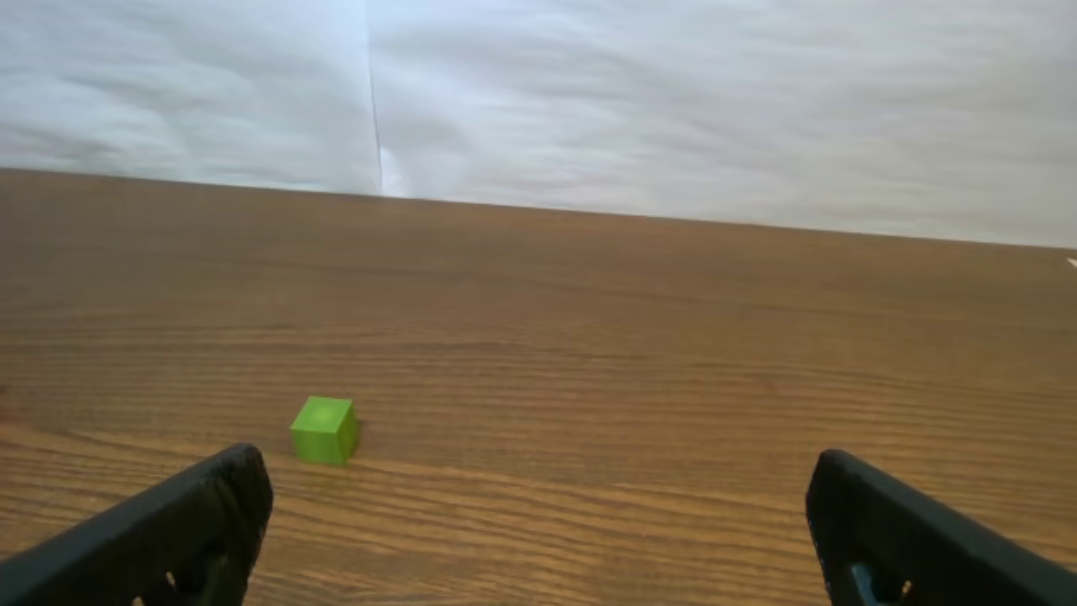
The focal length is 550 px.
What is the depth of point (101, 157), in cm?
65.8
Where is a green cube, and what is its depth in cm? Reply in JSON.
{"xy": [323, 428], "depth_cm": 30.1}
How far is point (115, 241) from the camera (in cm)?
53.2
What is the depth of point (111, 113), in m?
0.63
